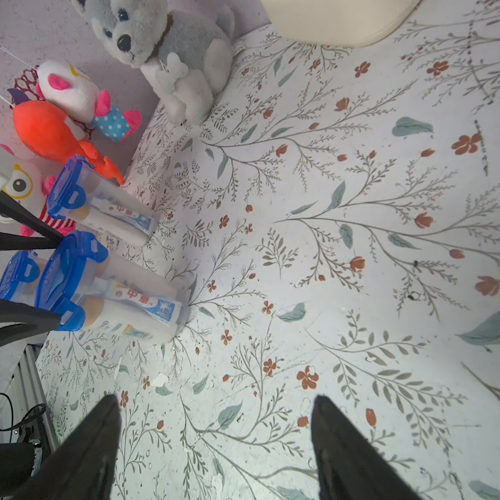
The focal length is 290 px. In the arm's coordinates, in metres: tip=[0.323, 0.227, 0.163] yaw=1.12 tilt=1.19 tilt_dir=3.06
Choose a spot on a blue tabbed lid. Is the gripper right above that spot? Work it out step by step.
Blue tabbed lid: pixel (23, 268)
Where the gripper would land: (369, 434)
Error right in the image ≈ -0.367 m
Error up in the image ≈ 0.189 m
Image right, in the arm's axes = (cos(yaw), sin(yaw)) = (cos(1.12), sin(1.12)) = (0.436, 0.900)
Image up, in the arm's axes = (-sin(yaw), cos(yaw)) = (-0.900, 0.436)
Move = error right × image right + error up × image up = -0.367 × (0.436, 0.900) + 0.189 × (-0.900, 0.436) = (-0.330, -0.248) m
Goal = tip + move = (0.323, 0.227) + (-0.330, -0.248) = (-0.007, -0.021) m
Distance to move = √((-0.330)² + (-0.248)²) = 0.413 m
Lined up (within 0.02 m)? 0.413 ≥ 0.02, so no
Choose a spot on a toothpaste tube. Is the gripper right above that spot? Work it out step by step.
Toothpaste tube: pixel (106, 206)
Where the gripper would land: (369, 434)
Error right in the image ≈ -0.267 m
Error up in the image ≈ 0.273 m
Image right, in the arm's axes = (cos(yaw), sin(yaw)) = (cos(1.12), sin(1.12)) = (0.436, 0.900)
Image up, in the arm's axes = (-sin(yaw), cos(yaw)) = (-0.900, 0.436)
Move = error right × image right + error up × image up = -0.267 × (0.436, 0.900) + 0.273 × (-0.900, 0.436) = (-0.362, -0.121) m
Goal = tip + move = (0.323, 0.227) + (-0.362, -0.121) = (-0.039, 0.106) m
Distance to move = √((-0.362)² + (-0.121)²) = 0.382 m
Lined up (within 0.02 m)? 0.382 ≥ 0.02, so no
